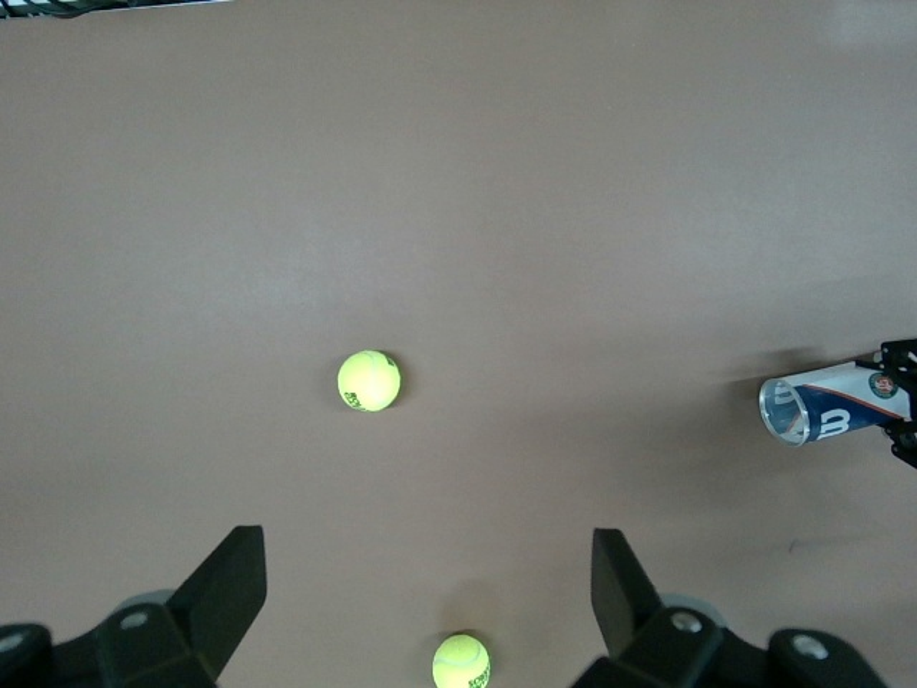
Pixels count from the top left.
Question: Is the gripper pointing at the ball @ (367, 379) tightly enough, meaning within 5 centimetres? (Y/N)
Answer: N

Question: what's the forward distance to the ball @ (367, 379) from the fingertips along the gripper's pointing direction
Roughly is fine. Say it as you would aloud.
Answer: forty-three centimetres

